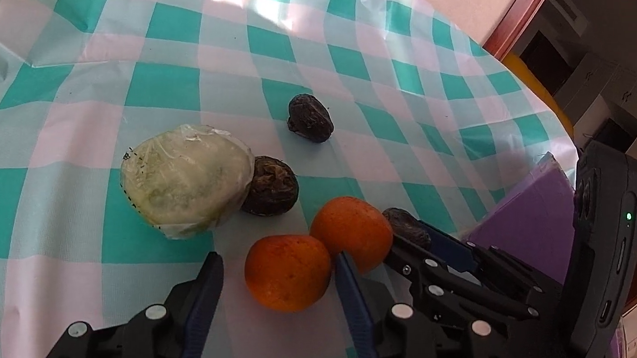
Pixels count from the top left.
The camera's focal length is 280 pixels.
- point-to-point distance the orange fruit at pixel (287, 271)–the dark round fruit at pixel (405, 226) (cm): 9.5
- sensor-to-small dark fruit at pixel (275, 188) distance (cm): 14.6
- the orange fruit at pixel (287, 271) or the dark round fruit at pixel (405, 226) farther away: dark round fruit
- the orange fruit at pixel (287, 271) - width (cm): 3.5
